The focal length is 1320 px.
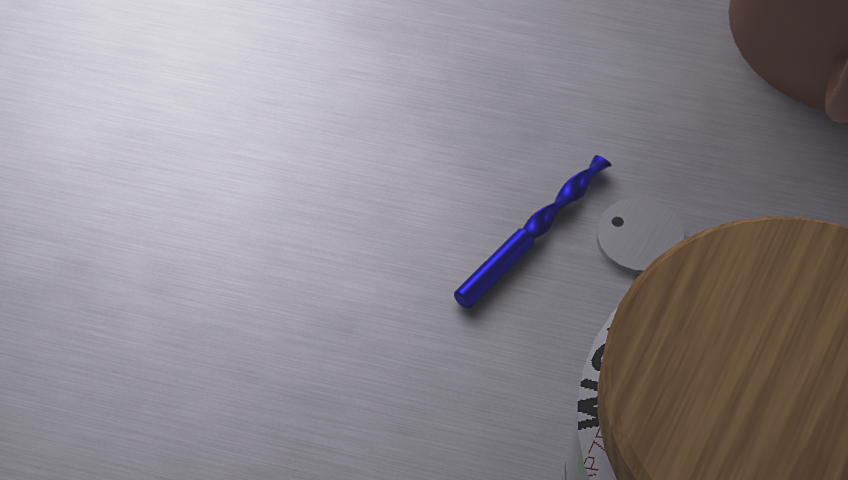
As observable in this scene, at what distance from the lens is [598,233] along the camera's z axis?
425mm

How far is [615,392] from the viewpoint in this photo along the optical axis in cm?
25.9

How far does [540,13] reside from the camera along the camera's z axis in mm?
479

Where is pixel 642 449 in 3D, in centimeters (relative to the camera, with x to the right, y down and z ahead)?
(4.2, 4.0, 25.2)

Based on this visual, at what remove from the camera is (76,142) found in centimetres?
45.2

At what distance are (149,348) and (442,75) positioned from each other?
141 mm

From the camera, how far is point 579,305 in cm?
41.4

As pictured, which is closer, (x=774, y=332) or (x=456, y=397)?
(x=774, y=332)

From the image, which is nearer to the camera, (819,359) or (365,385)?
(819,359)

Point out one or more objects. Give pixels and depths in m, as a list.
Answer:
- key [637,233]: 0.425 m

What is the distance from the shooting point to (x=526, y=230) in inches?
16.59

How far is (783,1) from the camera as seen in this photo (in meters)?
0.429

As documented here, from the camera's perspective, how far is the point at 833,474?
249 millimetres

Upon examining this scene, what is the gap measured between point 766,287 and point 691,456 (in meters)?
0.042

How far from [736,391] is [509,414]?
14.3 centimetres

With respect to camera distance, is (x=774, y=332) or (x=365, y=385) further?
(x=365, y=385)

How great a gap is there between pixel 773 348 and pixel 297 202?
209 mm

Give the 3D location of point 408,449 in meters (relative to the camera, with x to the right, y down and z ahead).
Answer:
(-0.005, 0.062, 0.390)
